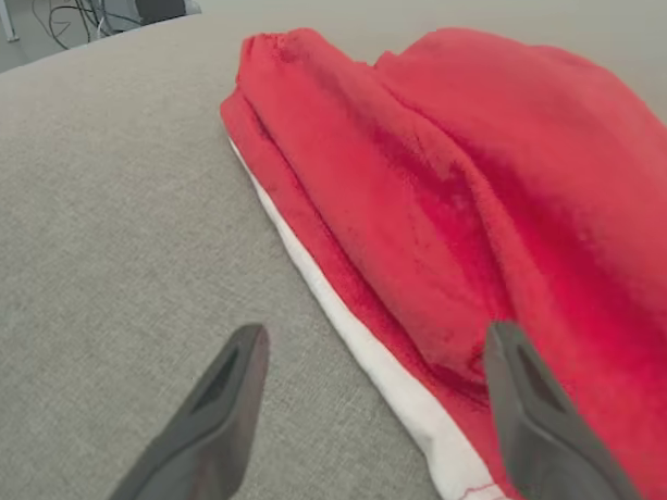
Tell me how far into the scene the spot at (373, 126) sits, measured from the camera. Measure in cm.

21.4 centimetres.

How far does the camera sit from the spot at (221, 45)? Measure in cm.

44.1 centimetres.

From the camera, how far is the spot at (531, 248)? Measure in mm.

160 millimetres.

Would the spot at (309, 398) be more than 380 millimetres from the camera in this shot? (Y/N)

N.

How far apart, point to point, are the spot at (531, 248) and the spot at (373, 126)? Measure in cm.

8.5 centimetres.

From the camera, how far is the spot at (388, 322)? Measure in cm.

17.6 centimetres.

